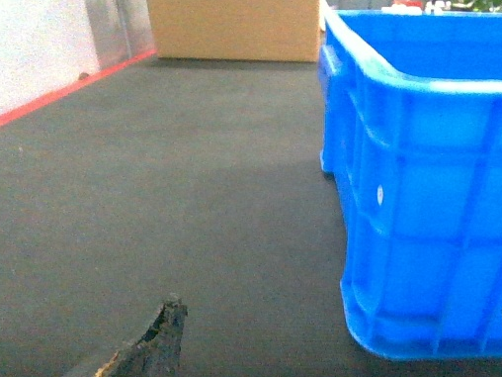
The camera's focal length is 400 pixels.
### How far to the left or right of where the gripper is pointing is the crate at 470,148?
Looks like 0.061 m right.

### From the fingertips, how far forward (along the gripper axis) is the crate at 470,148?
Around 0.088 m to go.

